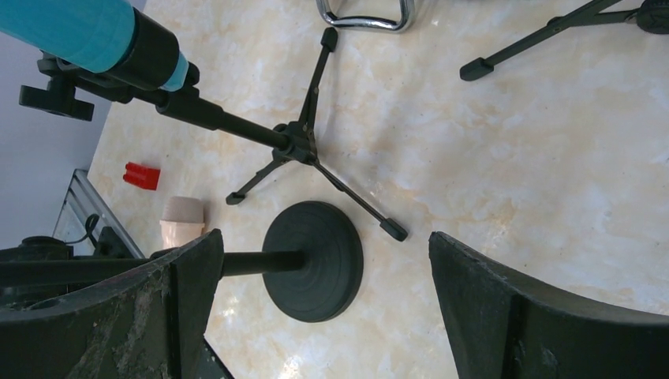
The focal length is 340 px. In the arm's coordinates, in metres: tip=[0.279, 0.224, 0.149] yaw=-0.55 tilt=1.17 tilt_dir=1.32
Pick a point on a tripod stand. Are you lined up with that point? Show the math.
Tripod stand: at (180, 104)
Spot straight below the gripper: (429, 250)
Error right in the picture ≈ -0.101 m
Error up in the picture ≈ 0.085 m
Picture right, in the arm's axes = (cos(yaw), sin(yaw)) = (cos(-0.55), sin(-0.55)) = (0.853, -0.523)
Picture up, in the arm's axes = (-sin(yaw), cos(yaw)) = (0.523, 0.853)
Move = error right × picture right + error up × picture up = -0.101 × (0.853, -0.523) + 0.085 × (0.523, 0.853) = (-0.042, 0.125) m
Goal = tip + move = (0.279, 0.224) + (-0.042, 0.125) = (0.237, 0.349) m
Distance to move = √((-0.042)² + 0.125²) = 0.132 m
Lined up (within 0.02 m)? 0.132 ≥ 0.02, so no
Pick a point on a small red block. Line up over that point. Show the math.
Small red block: at (143, 175)
Spot straight below the gripper: (429, 250)
Error right in the picture ≈ -0.407 m
Error up in the picture ≈ 0.113 m
Picture right, in the arm's axes = (cos(yaw), sin(yaw)) = (cos(-0.55), sin(-0.55)) = (0.853, -0.523)
Picture up, in the arm's axes = (-sin(yaw), cos(yaw)) = (0.523, 0.853)
Move = error right × picture right + error up × picture up = -0.407 × (0.853, -0.523) + 0.113 × (0.523, 0.853) = (-0.288, 0.309) m
Goal = tip + move = (0.279, 0.224) + (-0.288, 0.309) = (-0.009, 0.533) m
Distance to move = √((-0.288)² + 0.309²) = 0.422 m
Lined up to begin with (within 0.02 m)? 0.422 ≥ 0.02, so no
